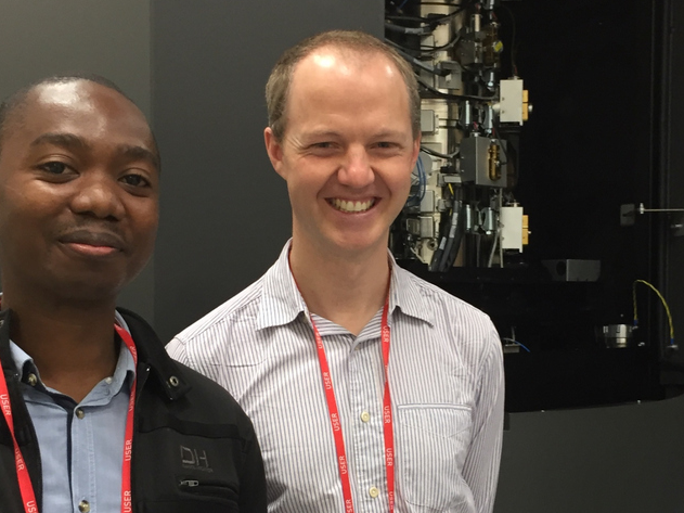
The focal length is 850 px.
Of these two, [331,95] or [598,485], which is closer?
[331,95]

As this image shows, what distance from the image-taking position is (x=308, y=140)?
50.7 inches

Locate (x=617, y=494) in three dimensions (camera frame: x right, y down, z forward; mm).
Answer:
(848, 731, 2572)

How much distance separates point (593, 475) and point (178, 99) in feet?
5.56

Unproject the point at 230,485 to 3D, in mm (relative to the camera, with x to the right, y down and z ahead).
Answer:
(-137, 281, 1039)

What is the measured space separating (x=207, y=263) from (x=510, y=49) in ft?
6.83

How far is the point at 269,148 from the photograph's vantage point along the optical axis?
4.56ft

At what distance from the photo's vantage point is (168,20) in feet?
5.39

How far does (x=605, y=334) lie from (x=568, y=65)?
1.06 m

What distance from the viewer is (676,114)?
9.94 feet

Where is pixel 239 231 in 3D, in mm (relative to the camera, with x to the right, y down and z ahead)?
(-208, -50, 1715)

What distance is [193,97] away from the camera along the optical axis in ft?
5.46

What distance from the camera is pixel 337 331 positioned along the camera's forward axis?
1.33m

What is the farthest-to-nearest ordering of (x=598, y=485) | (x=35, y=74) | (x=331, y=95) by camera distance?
(x=598, y=485), (x=35, y=74), (x=331, y=95)

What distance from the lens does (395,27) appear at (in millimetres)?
2598

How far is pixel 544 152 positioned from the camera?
11.0ft

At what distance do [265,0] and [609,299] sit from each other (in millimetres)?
1977

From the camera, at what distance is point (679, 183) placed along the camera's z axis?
304 centimetres

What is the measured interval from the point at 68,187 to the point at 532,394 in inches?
79.5

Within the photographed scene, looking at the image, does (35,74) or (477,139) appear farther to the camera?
(477,139)

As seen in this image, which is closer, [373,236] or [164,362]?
[164,362]

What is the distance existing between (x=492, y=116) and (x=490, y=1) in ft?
1.23

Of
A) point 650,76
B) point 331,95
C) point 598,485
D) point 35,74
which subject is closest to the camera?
point 331,95
